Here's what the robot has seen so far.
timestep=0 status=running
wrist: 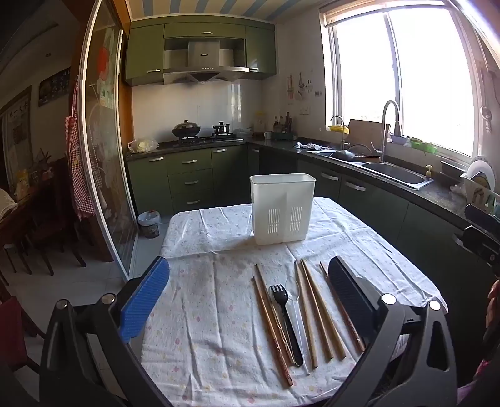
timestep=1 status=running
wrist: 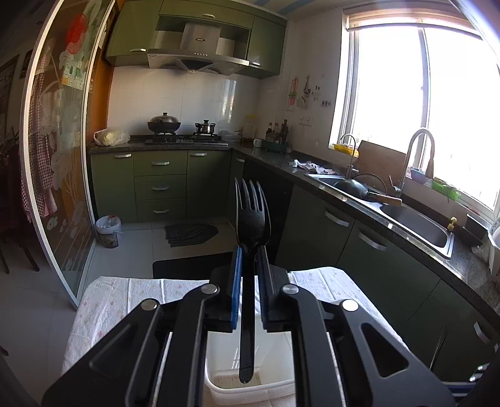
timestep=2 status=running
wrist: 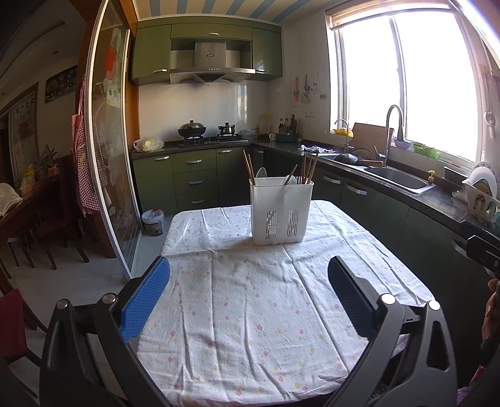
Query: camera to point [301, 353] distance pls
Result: Point [301, 353] sits about 21.4 cm away.
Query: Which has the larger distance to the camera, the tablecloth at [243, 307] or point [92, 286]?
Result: The more distant is point [92, 286].
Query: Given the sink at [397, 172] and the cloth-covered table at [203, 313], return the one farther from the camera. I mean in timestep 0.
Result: The sink is farther.
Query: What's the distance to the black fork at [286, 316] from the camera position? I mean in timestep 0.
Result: Close to 27.1 cm.
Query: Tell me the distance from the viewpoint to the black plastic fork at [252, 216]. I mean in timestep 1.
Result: 13.3 cm from the camera.
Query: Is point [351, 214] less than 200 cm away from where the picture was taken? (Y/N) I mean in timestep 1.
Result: Y
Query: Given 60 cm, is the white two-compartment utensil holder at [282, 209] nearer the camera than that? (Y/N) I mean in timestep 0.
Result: Y
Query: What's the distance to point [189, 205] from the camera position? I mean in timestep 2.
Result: Roughly 205.9 cm from the viewpoint.
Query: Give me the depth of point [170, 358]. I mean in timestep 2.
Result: 20.0 cm or so.
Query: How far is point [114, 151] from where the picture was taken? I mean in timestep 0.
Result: Maybe 130.4 cm.
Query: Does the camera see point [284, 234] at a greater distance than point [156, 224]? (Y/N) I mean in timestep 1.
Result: N
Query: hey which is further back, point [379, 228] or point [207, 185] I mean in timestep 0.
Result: Point [207, 185] lies farther out.
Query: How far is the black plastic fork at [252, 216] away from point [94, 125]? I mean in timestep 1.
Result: ~188.2 cm
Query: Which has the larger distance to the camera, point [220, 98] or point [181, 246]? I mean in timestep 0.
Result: Point [220, 98], it's more distant.
